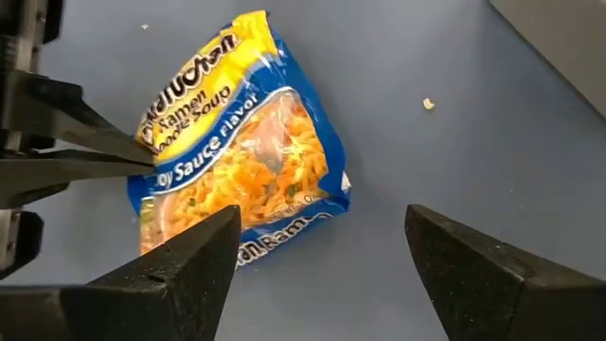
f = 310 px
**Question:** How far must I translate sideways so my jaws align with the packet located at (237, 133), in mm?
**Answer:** left: 41 mm

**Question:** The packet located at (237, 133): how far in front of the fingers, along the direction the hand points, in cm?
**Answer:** about 5.3 cm

